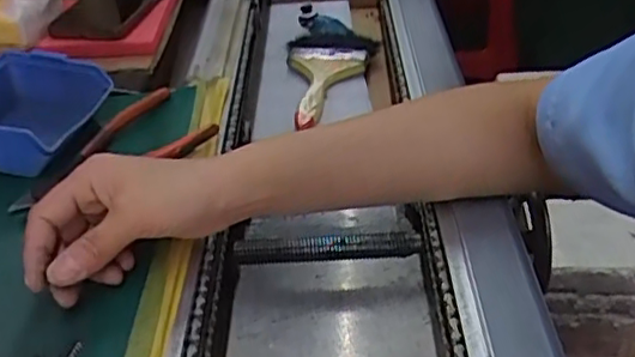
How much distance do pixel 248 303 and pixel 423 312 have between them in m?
0.138

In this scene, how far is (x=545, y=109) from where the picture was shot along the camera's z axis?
0.417 metres

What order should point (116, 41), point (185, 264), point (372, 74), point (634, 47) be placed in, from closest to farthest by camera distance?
point (634, 47), point (185, 264), point (116, 41), point (372, 74)

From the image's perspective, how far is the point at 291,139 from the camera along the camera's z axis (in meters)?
0.431

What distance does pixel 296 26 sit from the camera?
93.9 cm

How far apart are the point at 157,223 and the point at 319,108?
39.1 centimetres

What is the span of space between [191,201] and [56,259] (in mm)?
78

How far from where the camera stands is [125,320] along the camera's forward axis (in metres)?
0.388

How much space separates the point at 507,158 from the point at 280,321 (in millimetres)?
215

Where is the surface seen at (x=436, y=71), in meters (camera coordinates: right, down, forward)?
(0.108, -0.097, 0.628)

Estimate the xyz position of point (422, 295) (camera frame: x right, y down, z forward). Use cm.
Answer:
(8.3, 9.2, 55.1)

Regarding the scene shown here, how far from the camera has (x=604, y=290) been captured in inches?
30.68

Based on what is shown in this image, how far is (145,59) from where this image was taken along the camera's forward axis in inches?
25.35

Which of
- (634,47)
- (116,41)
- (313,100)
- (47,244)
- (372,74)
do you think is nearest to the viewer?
(634,47)

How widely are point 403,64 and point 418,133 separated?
220mm

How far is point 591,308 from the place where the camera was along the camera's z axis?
0.794m

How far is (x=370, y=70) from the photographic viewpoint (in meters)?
0.838

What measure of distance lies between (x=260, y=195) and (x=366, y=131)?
79 millimetres

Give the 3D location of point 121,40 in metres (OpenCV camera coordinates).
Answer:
(-0.183, -0.129, 0.651)

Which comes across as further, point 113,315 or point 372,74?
point 372,74

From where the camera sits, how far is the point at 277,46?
2.968 feet

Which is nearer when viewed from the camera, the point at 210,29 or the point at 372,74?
the point at 210,29

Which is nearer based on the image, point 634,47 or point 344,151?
point 634,47
